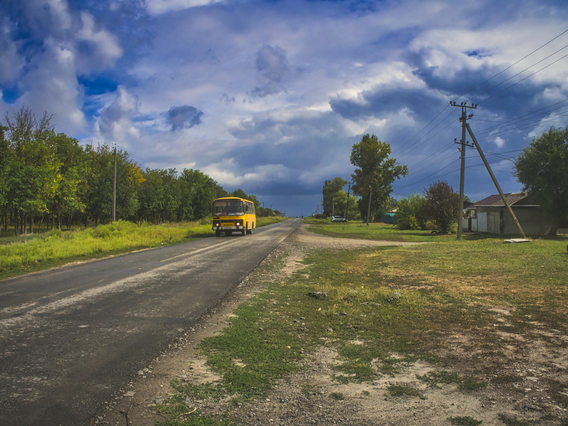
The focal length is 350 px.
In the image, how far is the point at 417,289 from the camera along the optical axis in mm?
9047

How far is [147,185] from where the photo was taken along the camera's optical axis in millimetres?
61875

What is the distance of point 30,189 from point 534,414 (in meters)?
40.8

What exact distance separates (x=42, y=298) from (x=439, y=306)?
28.1 ft

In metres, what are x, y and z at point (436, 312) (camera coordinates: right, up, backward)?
(3.00, -1.94, -6.80)

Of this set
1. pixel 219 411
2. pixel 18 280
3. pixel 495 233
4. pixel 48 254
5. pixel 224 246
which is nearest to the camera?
pixel 219 411

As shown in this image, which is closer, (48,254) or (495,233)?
(48,254)

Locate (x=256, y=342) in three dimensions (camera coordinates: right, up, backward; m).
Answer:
(-0.41, -1.95, -5.20)

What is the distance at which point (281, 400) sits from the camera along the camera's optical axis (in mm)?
3494

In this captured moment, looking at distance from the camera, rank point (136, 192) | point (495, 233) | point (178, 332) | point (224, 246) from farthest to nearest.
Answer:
point (136, 192) > point (495, 233) > point (224, 246) > point (178, 332)

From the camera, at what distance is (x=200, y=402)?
343cm

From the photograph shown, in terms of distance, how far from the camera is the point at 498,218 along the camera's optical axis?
32.2m

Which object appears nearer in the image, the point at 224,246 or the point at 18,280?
the point at 18,280

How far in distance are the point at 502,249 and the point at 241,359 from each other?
18.3m

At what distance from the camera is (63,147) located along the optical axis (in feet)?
144

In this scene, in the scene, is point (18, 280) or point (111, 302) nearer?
point (111, 302)

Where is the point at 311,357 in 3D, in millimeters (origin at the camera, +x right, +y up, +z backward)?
(379, -1962, -4715)

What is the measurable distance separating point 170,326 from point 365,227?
51977mm

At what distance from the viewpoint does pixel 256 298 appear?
8.12m

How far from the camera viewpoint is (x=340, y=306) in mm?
7371

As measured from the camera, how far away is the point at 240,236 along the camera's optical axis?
2995 cm

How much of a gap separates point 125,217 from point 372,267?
48.7 meters

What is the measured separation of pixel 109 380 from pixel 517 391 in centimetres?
433
